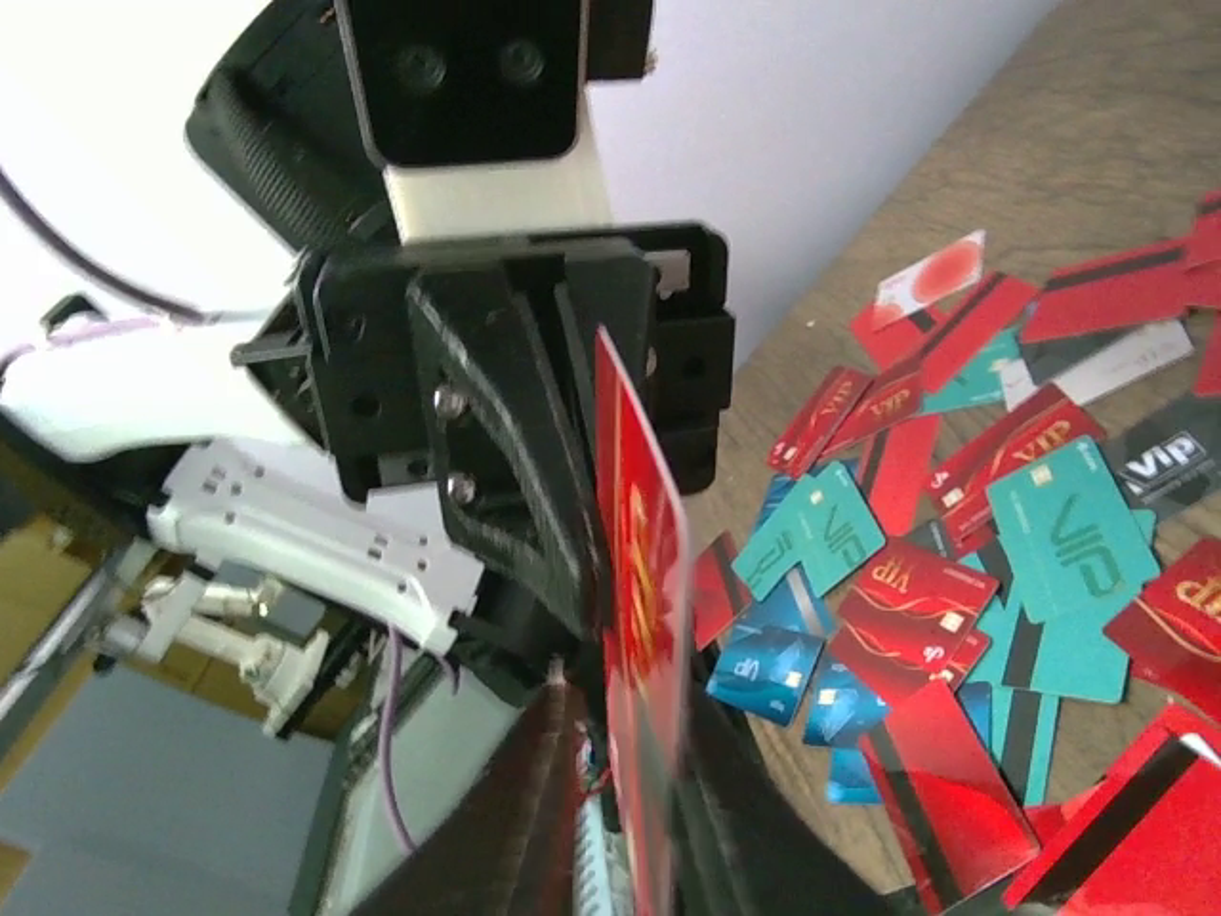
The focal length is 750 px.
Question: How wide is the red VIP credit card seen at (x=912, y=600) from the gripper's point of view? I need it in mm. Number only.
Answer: 54

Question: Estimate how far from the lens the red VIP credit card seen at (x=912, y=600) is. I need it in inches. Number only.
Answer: 15.2

